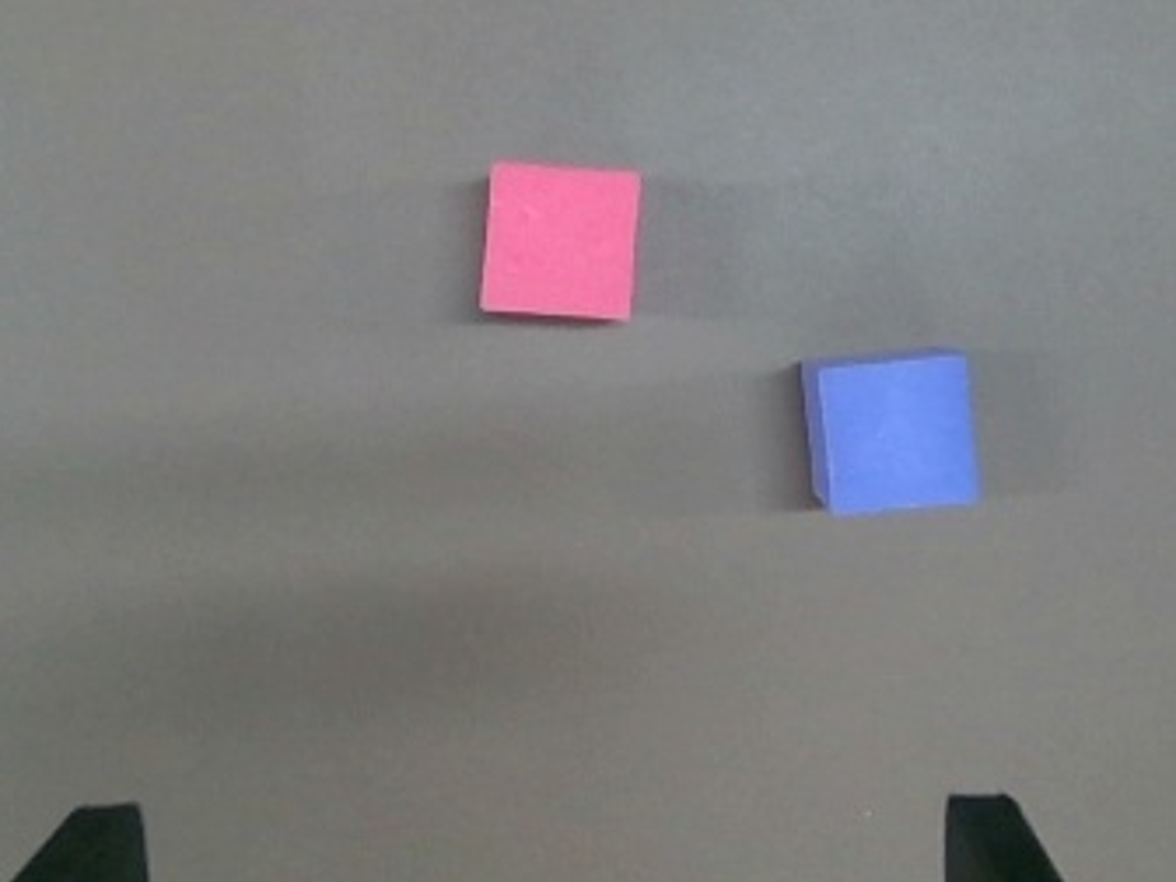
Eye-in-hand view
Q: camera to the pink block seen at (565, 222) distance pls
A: 53.7 cm
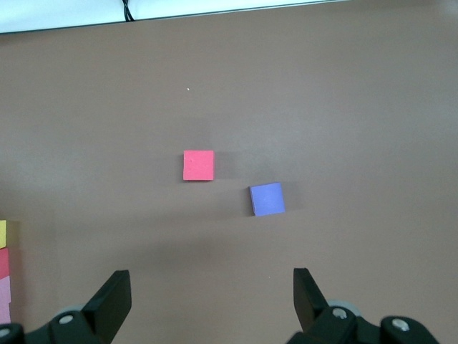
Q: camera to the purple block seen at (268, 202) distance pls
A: 55.3 cm
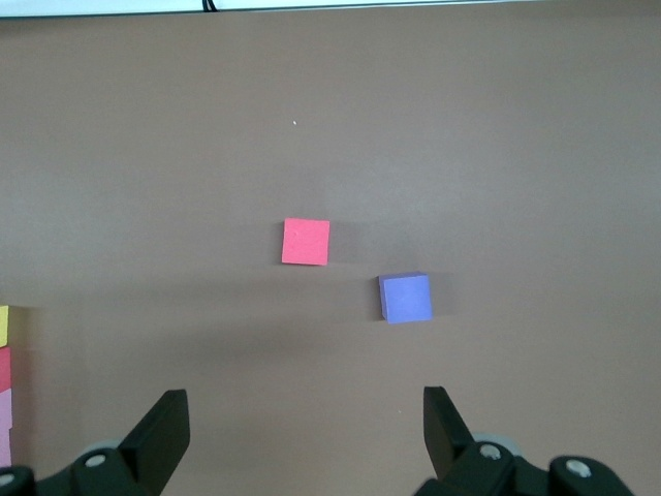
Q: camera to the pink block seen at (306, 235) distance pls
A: 52.5 cm
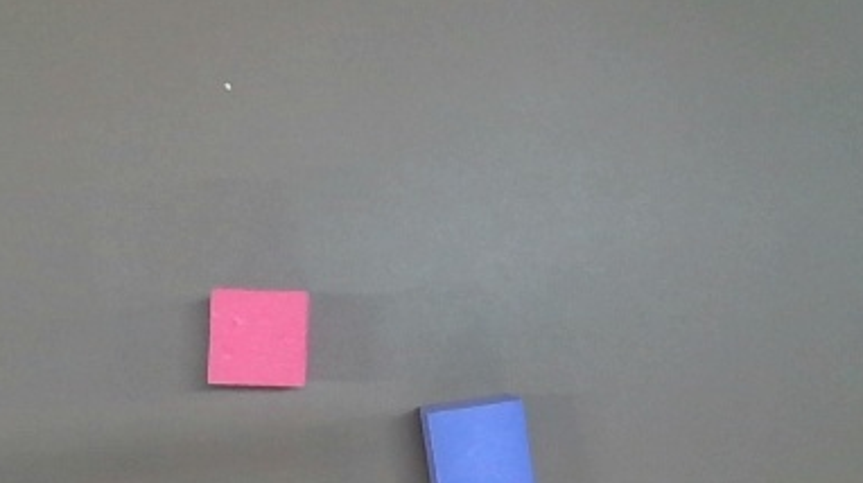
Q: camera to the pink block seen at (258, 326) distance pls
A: 53.7 cm
